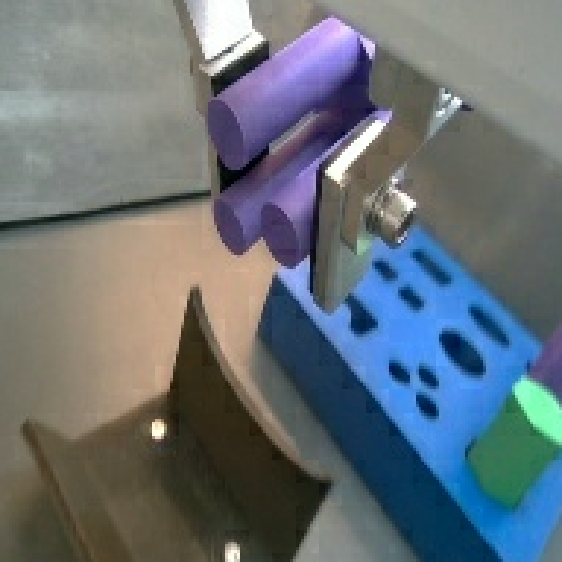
Q1. Along the viewing direction, how far away is pixel (513, 542)?
(A) 58.2 cm (B) 27.7 cm (C) 13.2 cm
A1. (B) 27.7 cm

Q2. Depth reading at pixel (452, 308)?
(A) 27.2 cm (B) 43.4 cm
A2. (B) 43.4 cm

Q3. Guess how far pixel (212, 411) is from the lens.
(A) 5.8 cm (B) 2.6 cm (C) 27.9 cm (D) 12.7 cm
A3. (C) 27.9 cm

Q4. What distance separates pixel (24, 253) from pixel (329, 174)?
(A) 15.3 cm (B) 64.2 cm (C) 31.3 cm
A4. (C) 31.3 cm

Q5. If you stretched a string from pixel (452, 39) straight to pixel (513, 542), how long would it be?
(A) 27.8 cm (B) 14.0 cm (C) 3.6 cm (D) 7.1 cm
A5. (A) 27.8 cm

Q6. Pixel (24, 253) is how far from the camera?
(A) 35.1 cm (B) 21.4 cm (C) 13.0 cm (D) 7.9 cm
A6. (A) 35.1 cm

Q7. Not the pixel distance, the real one: how far is pixel (212, 411) from pixel (130, 387)?
(A) 12.8 cm (B) 3.6 cm (C) 6.8 cm
A7. (C) 6.8 cm

Q8. Camera distance of pixel (452, 39)?
(A) 7.3 cm (B) 3.7 cm
A8. (A) 7.3 cm

